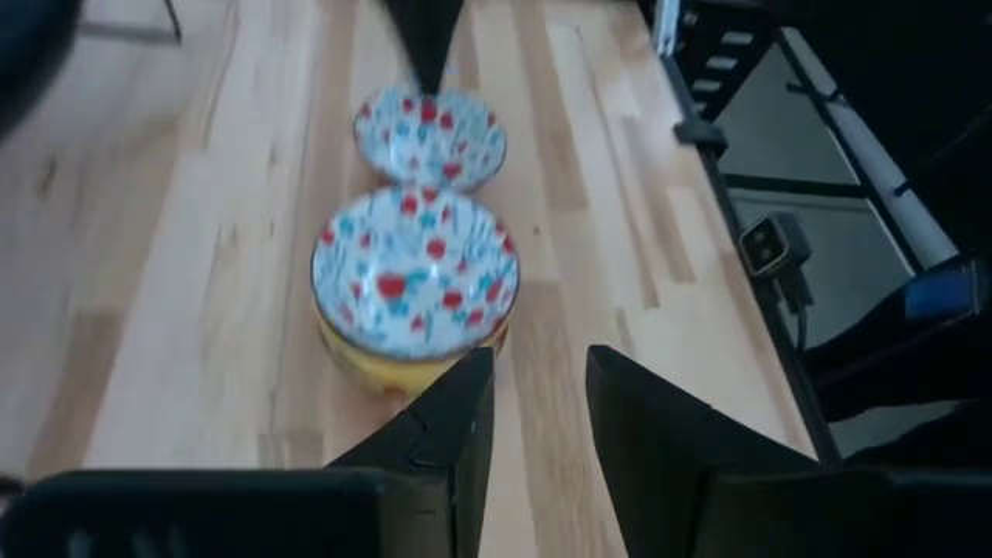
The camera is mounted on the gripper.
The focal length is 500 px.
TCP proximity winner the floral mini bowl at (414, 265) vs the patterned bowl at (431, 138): the floral mini bowl
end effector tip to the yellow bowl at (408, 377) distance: 0.174 meters
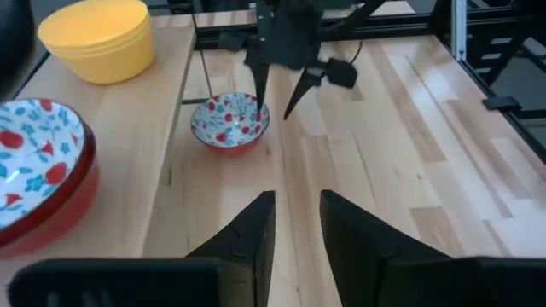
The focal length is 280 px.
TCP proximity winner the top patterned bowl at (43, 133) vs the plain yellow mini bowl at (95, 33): the top patterned bowl
